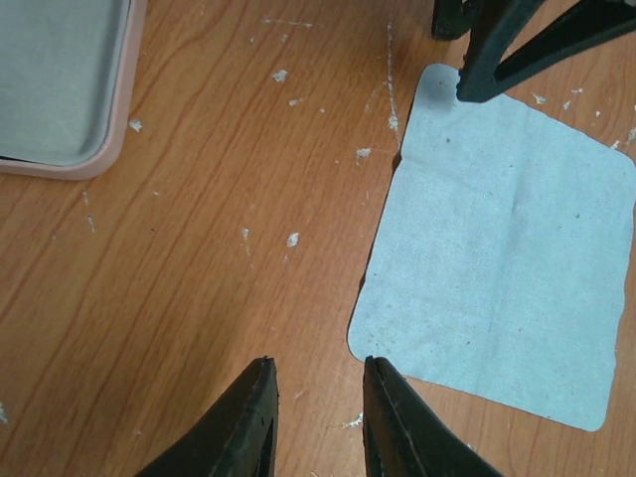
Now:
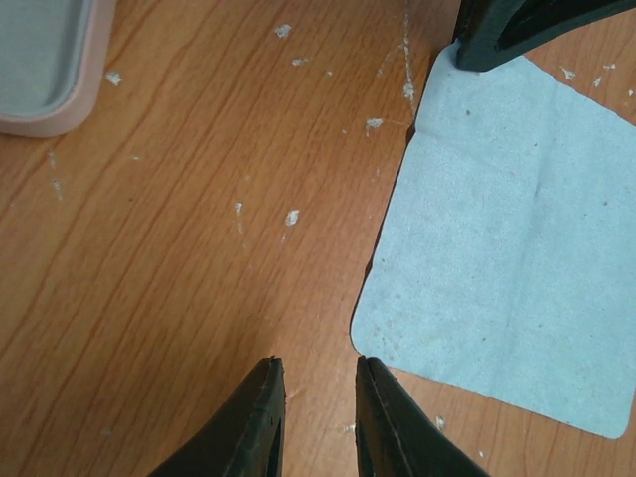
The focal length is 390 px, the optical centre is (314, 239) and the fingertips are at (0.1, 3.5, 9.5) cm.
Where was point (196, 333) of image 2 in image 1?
[211, 344]
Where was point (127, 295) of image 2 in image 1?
[152, 313]
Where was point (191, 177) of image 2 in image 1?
[203, 208]
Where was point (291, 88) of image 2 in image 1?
[289, 126]
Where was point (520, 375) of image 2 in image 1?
[503, 374]
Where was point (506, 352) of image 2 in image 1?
[489, 354]
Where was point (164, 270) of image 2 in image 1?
[183, 290]
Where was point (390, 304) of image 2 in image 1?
[382, 313]
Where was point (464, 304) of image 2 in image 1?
[449, 312]
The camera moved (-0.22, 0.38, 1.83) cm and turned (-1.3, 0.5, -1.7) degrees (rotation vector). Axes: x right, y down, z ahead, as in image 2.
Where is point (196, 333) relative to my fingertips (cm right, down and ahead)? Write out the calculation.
Same point in image 1: (211, 344)
Lens distortion: small
Corrected for the turn = (211, 344) rotated by (1.3, -0.5, 1.7) degrees = (205, 332)
Parallax in x = 205 - 196 = 9 px, too small to triangulate
Estimated depth ≈ 12.0 cm
Right of the camera = (x - centre x) · depth / focal length = (196 - 314) · 12.0 / 390 = -3.6 cm
Down from the camera = (y - centre y) · depth / focal length = (333 - 239) · 12.0 / 390 = 2.9 cm
Offset = (right, down, depth) - fingertips = (-3.6, 2.9, 12.0) - (0.1, 3.5, 9.5) = (-3.7, -0.6, 2.5) cm
If I closed now, would that point be between the fingertips? no
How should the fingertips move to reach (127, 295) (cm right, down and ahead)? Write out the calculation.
Same point in image 1: (152, 313)
Lens distortion: small
Corrected for the turn = (152, 313) rotated by (1.3, -0.5, 1.7) degrees = (147, 299)
Parallax in x = 147 - 127 = 20 px
Pixels from centre = 147 - 314 = -167 px
Depth = (focal length · move right - pixels from centre · move ahead) / parallax = (390 · (-0.22) - (-167) · 1.83) / 20 = (-85.8 - (-305.61)) / 20 = 219.81 / 20 = 11.0 cm
Right of the camera = (x - centre x) · depth / focal length = (127 - 314) · 11.0 / 390 = -5.3 cm
Down from the camera = (y - centre y) · depth / focal length = (295 - 239) · 11.0 / 390 = 1.6 cm
Offset = (right, down, depth) - fingertips = (-5.3, 1.6, 11.0) - (0.1, 3.5, 9.5) = (-5.4, -1.9, 1.5) cm
If I closed now, would that point be between the fingertips? no
